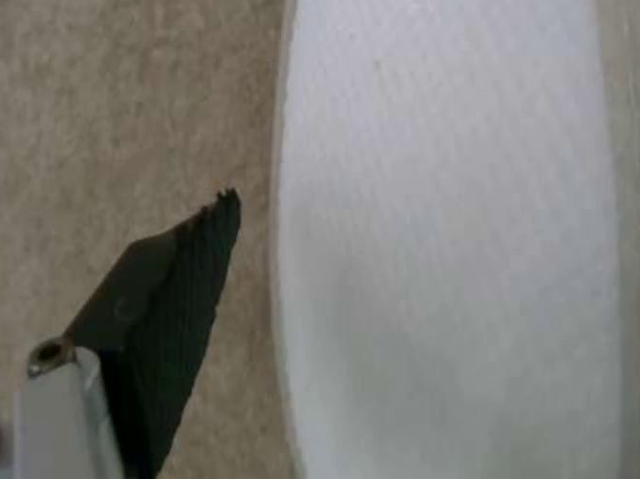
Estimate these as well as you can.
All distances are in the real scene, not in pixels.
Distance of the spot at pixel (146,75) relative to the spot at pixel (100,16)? About 1.2 inches
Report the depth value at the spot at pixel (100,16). About 7.3 inches
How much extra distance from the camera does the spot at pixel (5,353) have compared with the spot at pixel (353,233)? About 3.6 inches
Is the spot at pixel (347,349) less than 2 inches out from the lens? Nope
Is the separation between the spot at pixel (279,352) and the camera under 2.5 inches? Nope
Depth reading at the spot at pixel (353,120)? About 4.8 inches
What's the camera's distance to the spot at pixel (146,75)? About 7.0 inches
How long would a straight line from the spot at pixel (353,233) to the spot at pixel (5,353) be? About 6.7 inches
